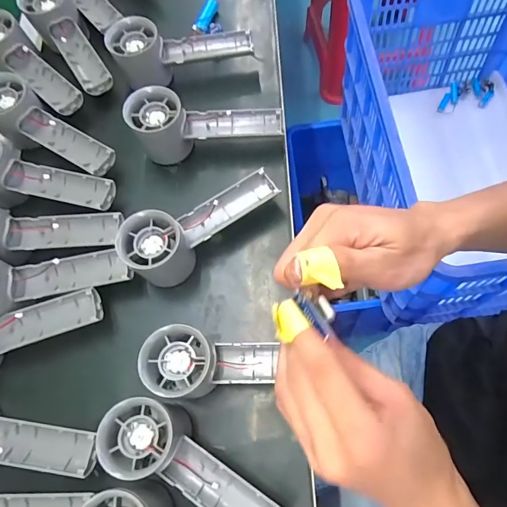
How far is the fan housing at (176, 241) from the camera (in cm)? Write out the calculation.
Endpoints: (143, 278), (261, 168)
True size ≈ 15.5 cm
Size in the image = √((261 - 143)² + (278 - 168)²) = 161 px
Focal length ≈ 380 px
Distance from the camera = focal length · true size / size in the image = 380 · 15.5 / 161 = 36.6 cm
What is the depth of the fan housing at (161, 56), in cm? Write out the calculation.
Endpoints: (109, 52), (251, 36)
True size ≈ 16.7 cm
Size in the image = √((251 - 109)² + (52 - 36)²) = 143 px
Distance from the camera = focal length · true size / size in the image = 380 · 16.7 / 143 = 44.4 cm
